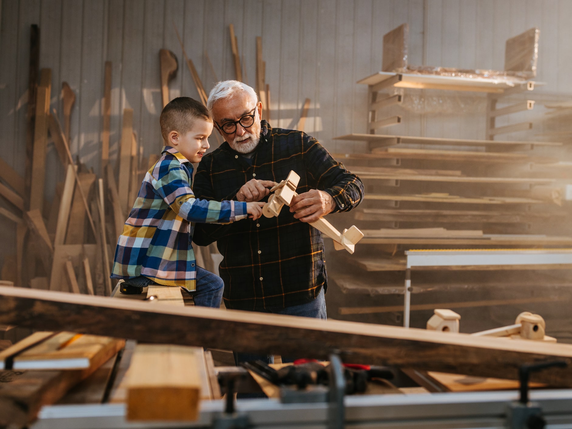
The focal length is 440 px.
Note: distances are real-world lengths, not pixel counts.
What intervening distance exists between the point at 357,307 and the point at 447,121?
2.42m

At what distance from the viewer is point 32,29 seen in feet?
12.9

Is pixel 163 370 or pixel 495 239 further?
pixel 495 239

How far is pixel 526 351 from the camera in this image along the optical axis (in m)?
1.04

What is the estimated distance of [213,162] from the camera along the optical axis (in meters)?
2.05

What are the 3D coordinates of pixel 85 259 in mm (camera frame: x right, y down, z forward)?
(-1816, 411, 3898)

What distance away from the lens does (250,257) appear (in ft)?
6.41

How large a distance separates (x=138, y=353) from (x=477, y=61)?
532cm

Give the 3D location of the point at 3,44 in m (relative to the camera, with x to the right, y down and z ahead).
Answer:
(-2.61, -1.57, 3.95)

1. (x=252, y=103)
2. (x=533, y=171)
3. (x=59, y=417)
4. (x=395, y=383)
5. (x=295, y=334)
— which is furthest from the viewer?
(x=533, y=171)

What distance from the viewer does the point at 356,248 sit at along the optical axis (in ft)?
15.0

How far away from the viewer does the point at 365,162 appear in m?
4.73

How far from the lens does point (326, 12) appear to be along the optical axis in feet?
15.4

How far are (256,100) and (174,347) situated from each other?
1.29 metres

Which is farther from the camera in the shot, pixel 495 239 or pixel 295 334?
pixel 495 239

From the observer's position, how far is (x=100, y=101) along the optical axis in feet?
13.7

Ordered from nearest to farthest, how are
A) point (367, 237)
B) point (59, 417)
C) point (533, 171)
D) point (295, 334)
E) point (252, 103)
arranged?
point (59, 417) → point (295, 334) → point (252, 103) → point (367, 237) → point (533, 171)

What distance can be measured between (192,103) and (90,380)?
1.20 metres

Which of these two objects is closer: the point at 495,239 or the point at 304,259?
the point at 304,259

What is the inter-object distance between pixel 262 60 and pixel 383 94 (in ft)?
4.53

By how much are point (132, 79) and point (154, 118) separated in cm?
43

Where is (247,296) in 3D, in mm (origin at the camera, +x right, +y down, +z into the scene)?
(-175, 372, 1970)

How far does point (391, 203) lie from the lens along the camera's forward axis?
4.29 meters
